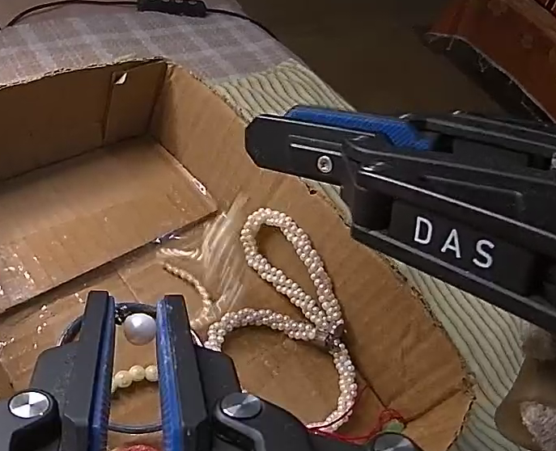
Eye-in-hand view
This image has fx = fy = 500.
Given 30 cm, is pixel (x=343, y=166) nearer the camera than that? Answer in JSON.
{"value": true}
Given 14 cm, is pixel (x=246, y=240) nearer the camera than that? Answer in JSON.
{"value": false}
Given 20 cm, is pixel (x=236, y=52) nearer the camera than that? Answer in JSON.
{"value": false}
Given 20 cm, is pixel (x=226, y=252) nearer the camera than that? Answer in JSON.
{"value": false}
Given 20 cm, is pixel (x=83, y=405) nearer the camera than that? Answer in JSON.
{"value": true}
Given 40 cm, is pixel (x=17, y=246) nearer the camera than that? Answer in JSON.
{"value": true}
